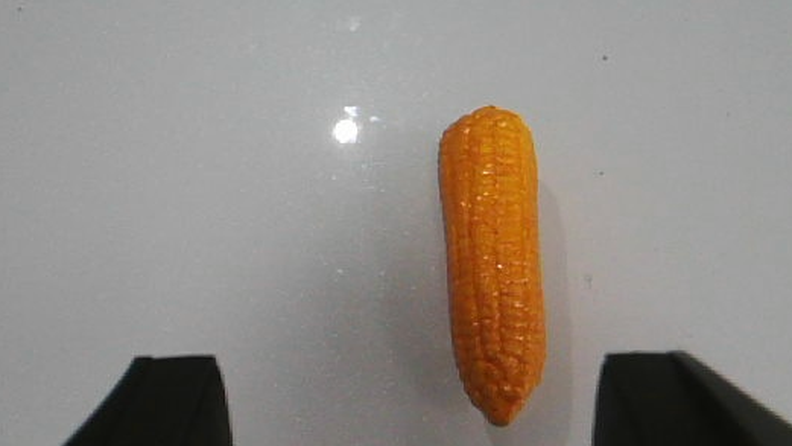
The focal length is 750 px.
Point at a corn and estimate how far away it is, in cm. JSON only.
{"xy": [487, 159], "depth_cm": 31.6}
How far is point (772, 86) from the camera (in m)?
0.359
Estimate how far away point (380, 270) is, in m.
0.355
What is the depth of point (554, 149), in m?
0.365
